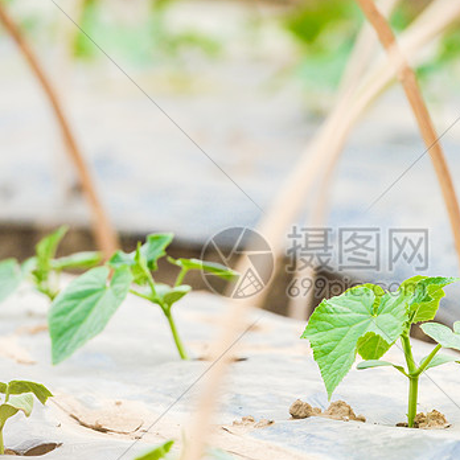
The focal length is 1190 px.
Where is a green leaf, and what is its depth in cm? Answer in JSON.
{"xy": [352, 328], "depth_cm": 79.2}
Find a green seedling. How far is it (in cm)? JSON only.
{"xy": [387, 327], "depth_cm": 77.8}
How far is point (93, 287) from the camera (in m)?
0.922
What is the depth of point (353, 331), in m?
0.789
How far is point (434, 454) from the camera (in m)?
0.747
